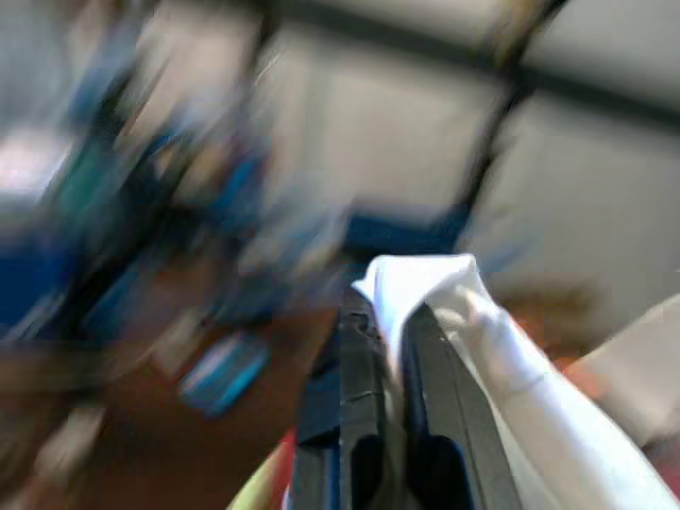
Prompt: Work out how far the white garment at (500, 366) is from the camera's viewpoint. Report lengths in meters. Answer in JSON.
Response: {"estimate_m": 0.093}

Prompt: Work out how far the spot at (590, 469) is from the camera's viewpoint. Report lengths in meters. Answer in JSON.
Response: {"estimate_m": 0.080}

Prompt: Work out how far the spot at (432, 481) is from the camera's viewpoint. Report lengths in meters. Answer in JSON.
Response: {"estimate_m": 0.065}

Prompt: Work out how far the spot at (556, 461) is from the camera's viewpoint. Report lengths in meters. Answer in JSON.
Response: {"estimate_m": 0.082}

